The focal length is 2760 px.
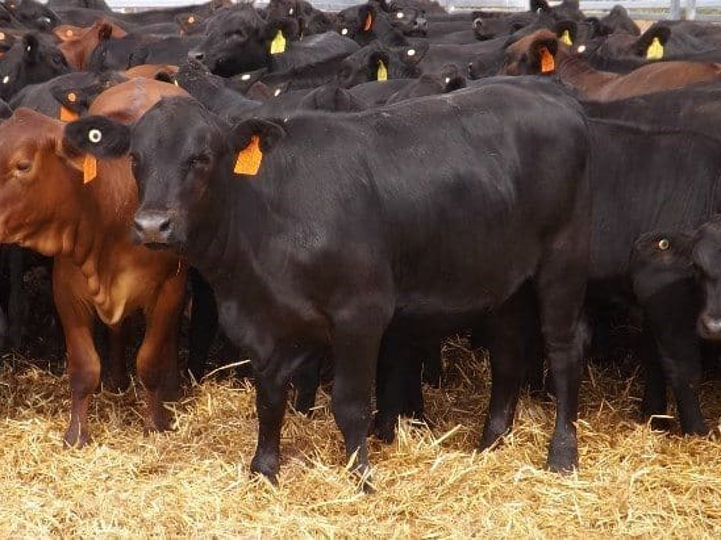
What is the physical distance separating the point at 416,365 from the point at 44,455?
1638 mm

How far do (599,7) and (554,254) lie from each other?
24.8m

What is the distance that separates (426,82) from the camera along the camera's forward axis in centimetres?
1513

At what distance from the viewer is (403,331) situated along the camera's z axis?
34.4 feet

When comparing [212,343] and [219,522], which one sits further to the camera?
[212,343]

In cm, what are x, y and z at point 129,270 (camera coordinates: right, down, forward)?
(-93, 0, 1108)

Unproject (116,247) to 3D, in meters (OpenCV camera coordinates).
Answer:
(-0.98, -0.09, 11.02)

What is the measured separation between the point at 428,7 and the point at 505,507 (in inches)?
1058

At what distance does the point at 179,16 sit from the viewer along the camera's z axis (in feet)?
105

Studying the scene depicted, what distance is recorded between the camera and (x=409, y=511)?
32.3 ft

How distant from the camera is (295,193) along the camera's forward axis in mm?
9677

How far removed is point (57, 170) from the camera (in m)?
10.6

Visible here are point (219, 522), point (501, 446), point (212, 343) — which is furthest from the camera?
point (212, 343)

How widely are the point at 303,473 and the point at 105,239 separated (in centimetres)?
130

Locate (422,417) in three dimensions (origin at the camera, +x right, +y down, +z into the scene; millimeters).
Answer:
(267, 630, 11803)

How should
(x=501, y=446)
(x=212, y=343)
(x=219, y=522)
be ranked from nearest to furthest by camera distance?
1. (x=219, y=522)
2. (x=501, y=446)
3. (x=212, y=343)

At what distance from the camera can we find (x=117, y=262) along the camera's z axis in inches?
435

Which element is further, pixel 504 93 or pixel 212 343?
pixel 212 343

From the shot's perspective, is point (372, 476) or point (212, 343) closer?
point (372, 476)

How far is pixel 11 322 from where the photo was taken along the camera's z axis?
13.4m

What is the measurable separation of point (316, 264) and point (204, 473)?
53.7 inches

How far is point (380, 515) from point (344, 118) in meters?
1.53

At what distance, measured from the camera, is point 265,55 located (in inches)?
853
